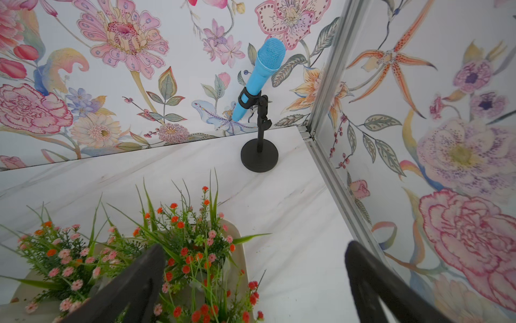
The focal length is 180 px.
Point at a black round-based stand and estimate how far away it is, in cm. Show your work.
Location: (258, 162)
Opposite edges: (240, 155), (278, 155)
Size in pixels = 278 − 240 = 38 px
Actual size ≈ 10.9 cm
Depth = focal length × actual size ÷ size in pixels = 180 × 10.9 ÷ 38 = 51.6 cm
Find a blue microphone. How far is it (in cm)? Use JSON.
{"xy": [271, 53], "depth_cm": 30.7}
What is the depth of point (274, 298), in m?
0.340
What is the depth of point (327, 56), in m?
0.482
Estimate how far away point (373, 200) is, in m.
0.439
